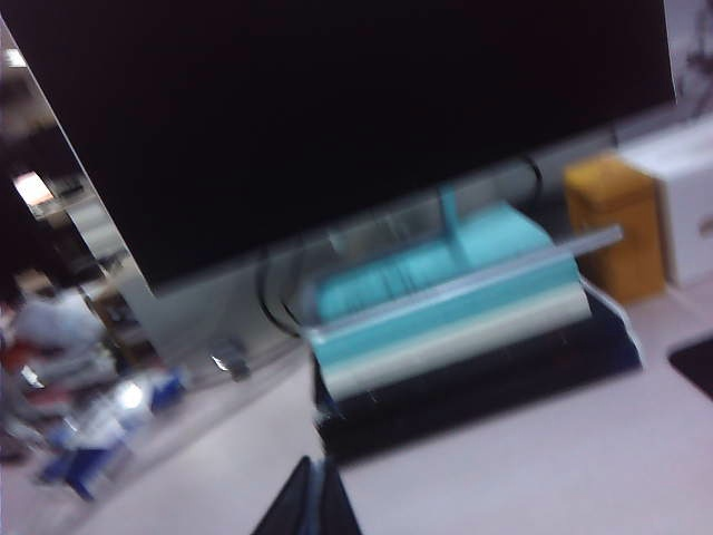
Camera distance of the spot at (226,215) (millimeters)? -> 459 millimeters
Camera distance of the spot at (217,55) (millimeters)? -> 406 millimeters
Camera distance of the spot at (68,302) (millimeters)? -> 811 millimeters
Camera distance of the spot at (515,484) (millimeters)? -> 388 millimeters
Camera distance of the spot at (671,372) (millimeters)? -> 434 millimeters
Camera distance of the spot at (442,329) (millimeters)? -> 466 millimeters
